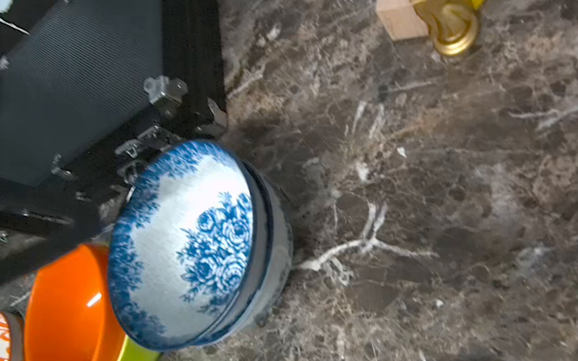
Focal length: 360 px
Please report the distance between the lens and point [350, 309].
229 mm

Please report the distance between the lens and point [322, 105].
295 mm

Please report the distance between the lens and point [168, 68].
328 mm

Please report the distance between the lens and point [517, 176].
187 mm

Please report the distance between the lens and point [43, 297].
336 mm

